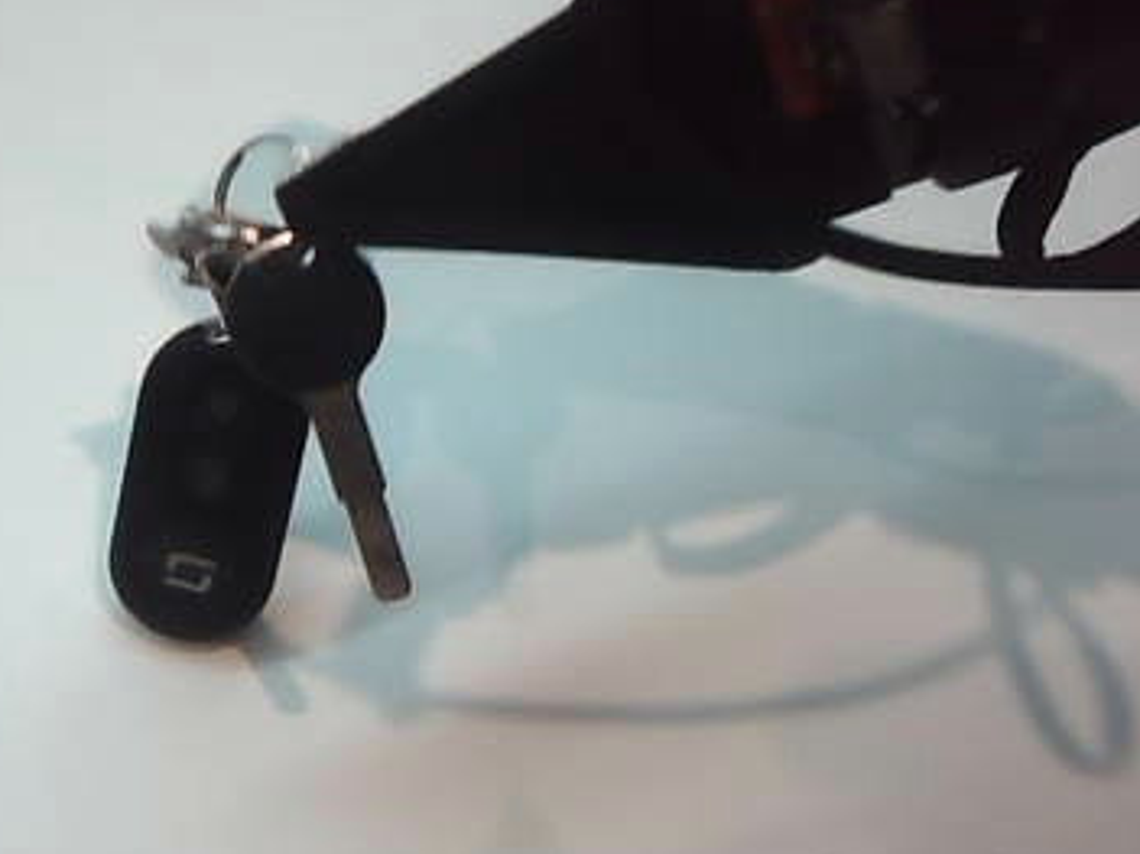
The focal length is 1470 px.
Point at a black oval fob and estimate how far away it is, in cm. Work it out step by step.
Position in the image: (219, 439)
Opposite edges: (124, 469), (290, 499)
Apparent size = √((290 − 124)² + (499 − 469)²) = 169 px
Actual size ≈ 3.4 cm
Depth = focal length × actual size / apparent size = 1470 × 3.4 / 169 = 29.6 cm
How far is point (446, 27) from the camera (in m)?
0.44
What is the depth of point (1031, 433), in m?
0.38
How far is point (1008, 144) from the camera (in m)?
0.20
